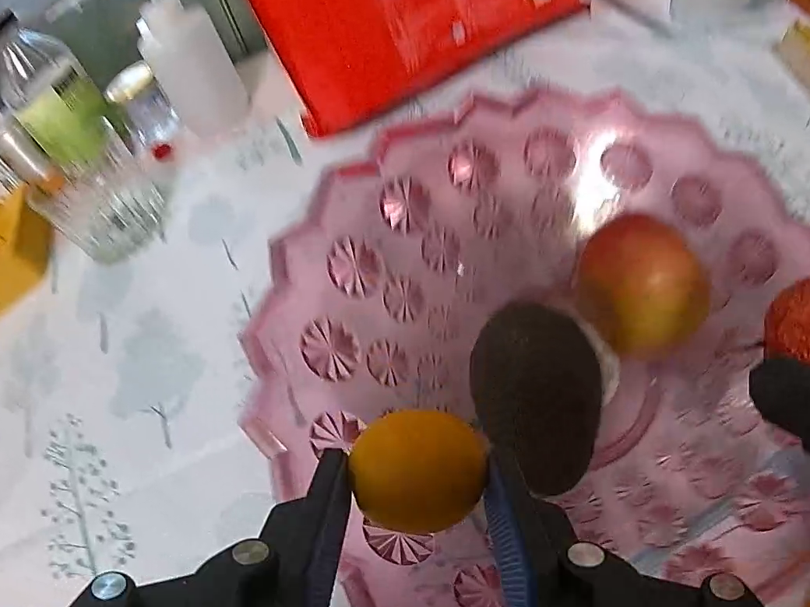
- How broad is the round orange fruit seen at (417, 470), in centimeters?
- Roughly 3.3 centimeters
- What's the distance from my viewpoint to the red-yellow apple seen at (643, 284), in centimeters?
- Roughly 18.2 centimeters
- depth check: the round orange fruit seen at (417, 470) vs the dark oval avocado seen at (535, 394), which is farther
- The dark oval avocado
